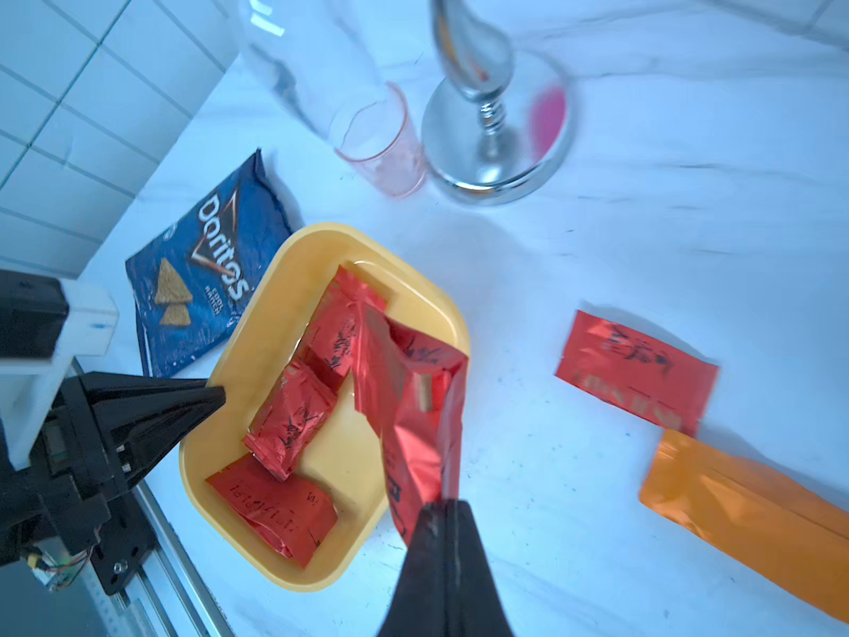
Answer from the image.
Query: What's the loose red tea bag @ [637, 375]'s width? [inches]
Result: About 2 inches across.
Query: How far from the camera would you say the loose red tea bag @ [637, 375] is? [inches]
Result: Depth: 10 inches.
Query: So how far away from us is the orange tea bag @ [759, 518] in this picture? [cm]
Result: Depth: 23 centimetres.
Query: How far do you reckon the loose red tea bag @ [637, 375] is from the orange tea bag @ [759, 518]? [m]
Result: About 0.11 metres apart.
